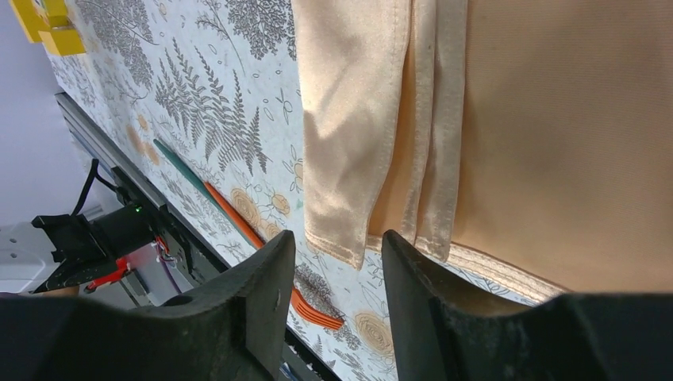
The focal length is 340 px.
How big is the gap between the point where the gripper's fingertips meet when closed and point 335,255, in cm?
4.8

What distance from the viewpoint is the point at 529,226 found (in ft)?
0.430

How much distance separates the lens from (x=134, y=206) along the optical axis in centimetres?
47.7

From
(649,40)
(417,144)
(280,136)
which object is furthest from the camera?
(280,136)

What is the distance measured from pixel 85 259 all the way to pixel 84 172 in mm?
399

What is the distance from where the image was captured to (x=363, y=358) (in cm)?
27.3

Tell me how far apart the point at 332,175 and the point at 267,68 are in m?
0.076

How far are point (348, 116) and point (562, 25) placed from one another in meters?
0.084

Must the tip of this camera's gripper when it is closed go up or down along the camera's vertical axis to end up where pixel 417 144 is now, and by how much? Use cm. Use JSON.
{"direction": "up", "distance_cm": 3.9}

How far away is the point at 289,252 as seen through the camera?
5.25 inches

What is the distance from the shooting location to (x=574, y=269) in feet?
0.414

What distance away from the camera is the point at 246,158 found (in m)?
0.256

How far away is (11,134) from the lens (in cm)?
57.7

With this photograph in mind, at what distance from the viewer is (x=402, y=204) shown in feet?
0.523

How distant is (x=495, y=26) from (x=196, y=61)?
205 millimetres

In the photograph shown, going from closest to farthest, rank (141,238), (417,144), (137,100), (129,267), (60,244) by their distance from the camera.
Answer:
(417,144), (137,100), (60,244), (141,238), (129,267)

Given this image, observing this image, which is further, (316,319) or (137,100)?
(137,100)

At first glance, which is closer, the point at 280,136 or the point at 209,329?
the point at 209,329

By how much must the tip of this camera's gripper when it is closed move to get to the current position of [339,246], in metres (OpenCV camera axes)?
(0.001, 0.010, 0.041)

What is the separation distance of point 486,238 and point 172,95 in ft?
0.889

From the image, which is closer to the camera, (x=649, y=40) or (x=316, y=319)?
(x=649, y=40)

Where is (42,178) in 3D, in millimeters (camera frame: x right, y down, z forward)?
(-572, -31, 653)

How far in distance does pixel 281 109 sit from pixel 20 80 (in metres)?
0.597

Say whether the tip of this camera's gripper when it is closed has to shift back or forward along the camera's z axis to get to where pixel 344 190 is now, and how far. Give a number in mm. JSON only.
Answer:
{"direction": "forward", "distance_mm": 24}

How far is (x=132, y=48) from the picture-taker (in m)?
0.303

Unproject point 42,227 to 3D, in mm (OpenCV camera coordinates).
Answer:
(-340, 38, 388)

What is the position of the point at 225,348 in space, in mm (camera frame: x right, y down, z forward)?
(-21, 29, 64)
